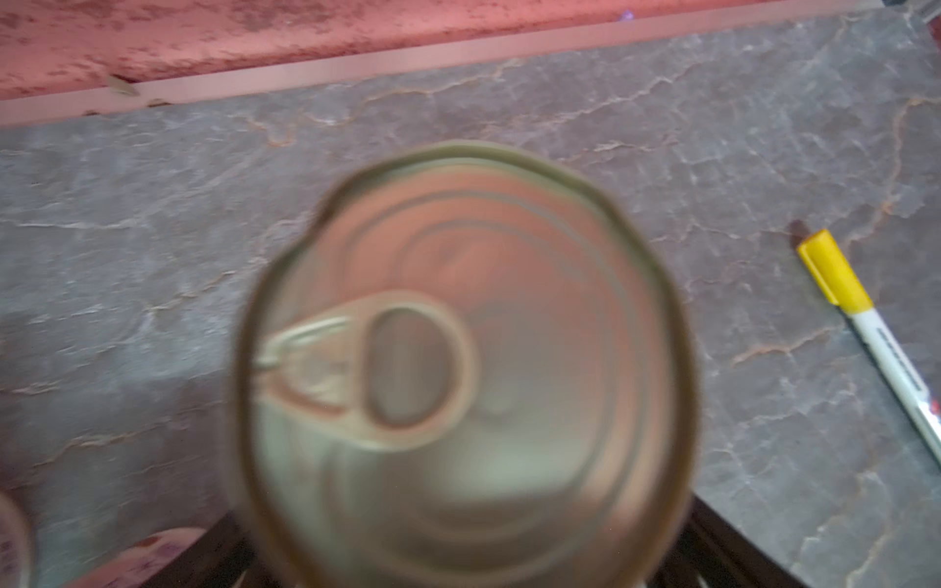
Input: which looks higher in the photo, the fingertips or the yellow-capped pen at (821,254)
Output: the yellow-capped pen at (821,254)
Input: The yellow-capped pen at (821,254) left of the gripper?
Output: no
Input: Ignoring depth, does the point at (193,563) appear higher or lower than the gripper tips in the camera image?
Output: lower
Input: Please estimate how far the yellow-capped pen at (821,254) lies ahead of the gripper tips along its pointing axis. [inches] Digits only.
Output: 4.0
